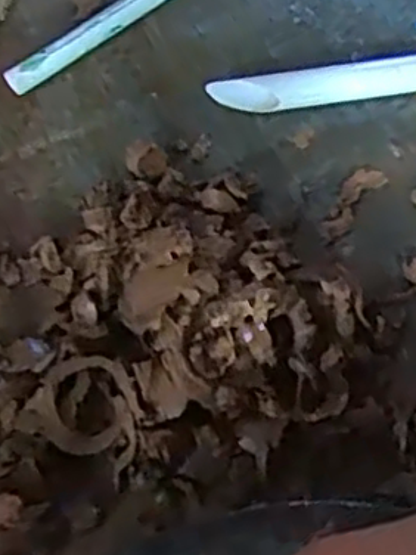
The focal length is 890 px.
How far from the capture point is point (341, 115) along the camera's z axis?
0.54m

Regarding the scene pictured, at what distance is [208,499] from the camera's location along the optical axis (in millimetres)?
443

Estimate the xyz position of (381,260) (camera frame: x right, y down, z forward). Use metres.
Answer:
(0.096, -0.009, 0.485)

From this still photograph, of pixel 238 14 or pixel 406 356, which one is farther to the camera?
pixel 238 14

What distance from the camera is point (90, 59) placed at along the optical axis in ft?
1.86

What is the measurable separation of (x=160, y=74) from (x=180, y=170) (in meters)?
0.08

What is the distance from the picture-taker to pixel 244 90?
0.53 m

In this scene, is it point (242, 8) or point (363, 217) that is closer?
point (363, 217)

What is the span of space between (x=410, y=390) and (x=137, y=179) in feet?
0.64

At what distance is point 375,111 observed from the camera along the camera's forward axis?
0.54 meters

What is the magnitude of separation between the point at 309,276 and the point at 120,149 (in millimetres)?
155

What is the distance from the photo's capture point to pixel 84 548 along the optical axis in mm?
433

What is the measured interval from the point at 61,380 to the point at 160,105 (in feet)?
0.63

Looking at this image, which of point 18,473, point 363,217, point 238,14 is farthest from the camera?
point 238,14

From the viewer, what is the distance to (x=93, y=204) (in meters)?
0.50

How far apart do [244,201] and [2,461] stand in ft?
0.61

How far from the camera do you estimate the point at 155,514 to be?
0.44 meters

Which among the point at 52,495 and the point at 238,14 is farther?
the point at 238,14

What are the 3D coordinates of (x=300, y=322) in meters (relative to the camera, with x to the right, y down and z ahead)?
(0.046, 0.022, 0.440)

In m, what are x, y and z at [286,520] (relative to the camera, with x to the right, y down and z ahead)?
(0.030, 0.091, 0.341)

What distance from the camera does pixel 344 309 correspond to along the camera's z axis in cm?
45.1

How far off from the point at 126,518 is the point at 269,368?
98 millimetres

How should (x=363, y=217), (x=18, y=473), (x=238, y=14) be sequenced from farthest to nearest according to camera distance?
(x=238, y=14) → (x=363, y=217) → (x=18, y=473)
